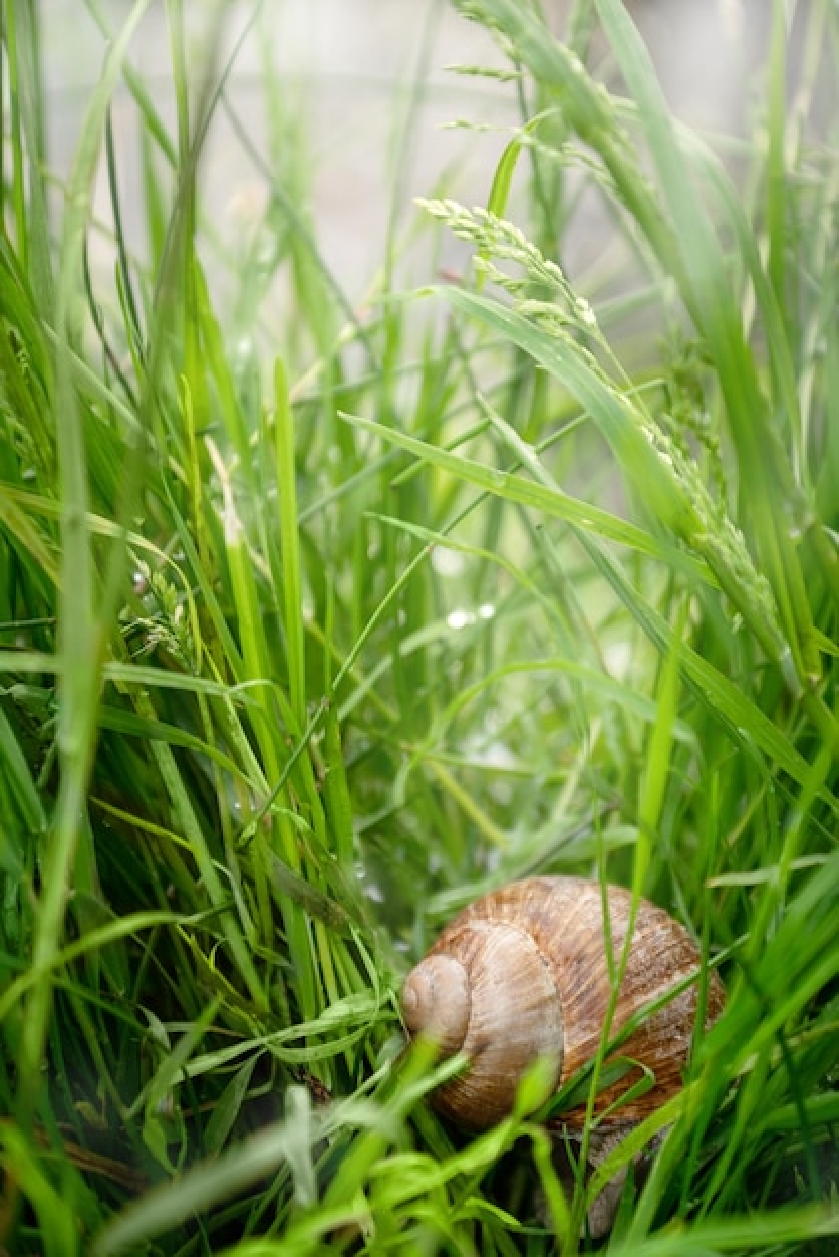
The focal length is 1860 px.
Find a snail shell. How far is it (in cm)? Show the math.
Pixel: (558, 998)
Edge pixels: (402, 1007), (719, 982)
Apparent size = sqrt((719 - 402)^2 + (1007 - 982)^2) = 318 px
Real size: about 4.0 cm
Depth = focal length * real size / apparent size = 1860 * 4.0 / 318 = 23.4 cm
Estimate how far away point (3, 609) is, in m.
0.22
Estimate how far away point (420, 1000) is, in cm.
22.4
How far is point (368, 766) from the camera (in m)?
0.27
